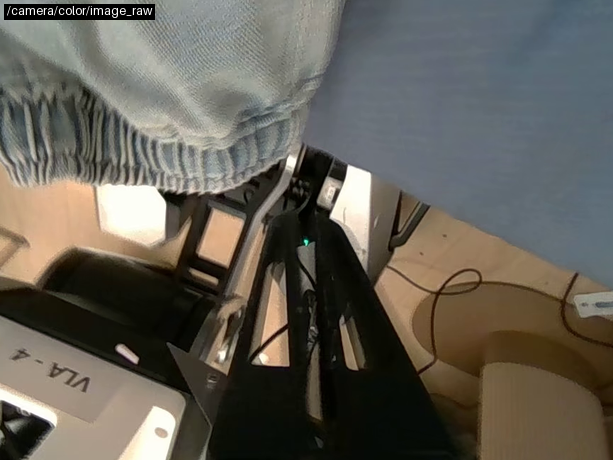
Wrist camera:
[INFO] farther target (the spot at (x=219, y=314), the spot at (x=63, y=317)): the spot at (x=219, y=314)
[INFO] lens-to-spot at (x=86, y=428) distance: 28.9 centimetres
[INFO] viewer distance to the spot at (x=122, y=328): 36.9 centimetres
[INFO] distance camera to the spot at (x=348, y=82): 18.4 centimetres
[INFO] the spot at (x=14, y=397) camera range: 28.8 centimetres
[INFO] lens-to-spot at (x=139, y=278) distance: 44.7 centimetres
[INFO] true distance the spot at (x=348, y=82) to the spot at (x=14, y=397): 29.3 centimetres
